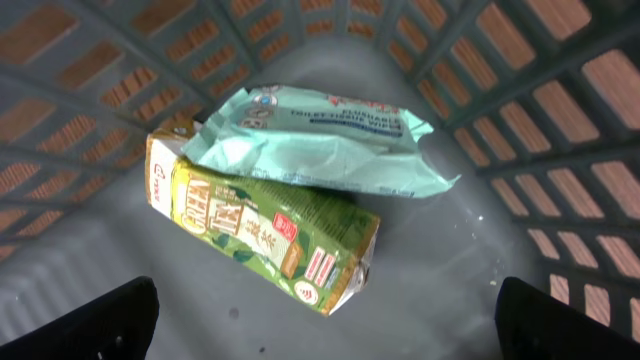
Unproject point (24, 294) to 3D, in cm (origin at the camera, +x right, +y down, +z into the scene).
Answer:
(-20.7, 7.9, 22.5)

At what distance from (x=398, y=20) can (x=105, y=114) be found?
150 millimetres

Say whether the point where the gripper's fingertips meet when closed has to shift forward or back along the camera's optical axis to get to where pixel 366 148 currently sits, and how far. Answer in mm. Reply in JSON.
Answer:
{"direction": "forward", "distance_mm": 60}

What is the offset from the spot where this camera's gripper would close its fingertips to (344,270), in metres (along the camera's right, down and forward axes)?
(0.012, 0.010, 0.065)

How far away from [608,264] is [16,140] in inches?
10.40

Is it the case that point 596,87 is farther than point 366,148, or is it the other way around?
point 366,148

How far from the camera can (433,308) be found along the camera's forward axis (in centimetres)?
21.0

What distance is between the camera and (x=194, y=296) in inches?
8.62

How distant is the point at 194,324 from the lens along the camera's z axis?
0.218 m

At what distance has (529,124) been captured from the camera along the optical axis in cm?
13.2

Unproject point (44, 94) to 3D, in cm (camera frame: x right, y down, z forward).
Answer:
(-11.0, -3.5, 12.8)

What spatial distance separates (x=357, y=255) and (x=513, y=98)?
0.096 metres

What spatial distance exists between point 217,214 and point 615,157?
17.7 centimetres

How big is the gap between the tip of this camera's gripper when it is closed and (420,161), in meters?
0.088

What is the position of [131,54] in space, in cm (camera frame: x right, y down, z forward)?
(-8.1, -5.4, 13.7)

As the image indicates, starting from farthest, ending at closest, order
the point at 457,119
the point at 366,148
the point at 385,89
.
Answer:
1. the point at 385,89
2. the point at 457,119
3. the point at 366,148

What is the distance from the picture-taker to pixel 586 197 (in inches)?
5.14

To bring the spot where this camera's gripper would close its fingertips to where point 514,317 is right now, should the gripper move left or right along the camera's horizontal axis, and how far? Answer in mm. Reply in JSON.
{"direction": "right", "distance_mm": 49}

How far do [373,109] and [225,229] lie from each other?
0.112 meters

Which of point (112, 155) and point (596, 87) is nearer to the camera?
point (596, 87)

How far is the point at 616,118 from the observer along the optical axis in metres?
0.099

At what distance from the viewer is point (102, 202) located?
0.710ft

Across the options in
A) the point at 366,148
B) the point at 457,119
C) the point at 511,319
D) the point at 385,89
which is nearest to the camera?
the point at 511,319

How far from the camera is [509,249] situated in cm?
20.4

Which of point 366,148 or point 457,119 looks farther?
point 457,119

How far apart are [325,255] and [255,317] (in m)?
0.090

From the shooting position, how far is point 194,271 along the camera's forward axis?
219 mm
